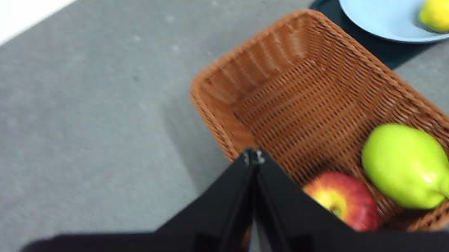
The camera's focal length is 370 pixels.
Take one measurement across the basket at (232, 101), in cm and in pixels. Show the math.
Physical span ≈ 29.5 cm
Edge pixels: (232, 50), (445, 225)
Span in the image = sqrt((445 - 232)^2 + (225 - 50)^2) = 276 px
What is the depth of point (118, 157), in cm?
51.3
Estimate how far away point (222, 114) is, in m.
0.454
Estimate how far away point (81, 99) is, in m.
0.592
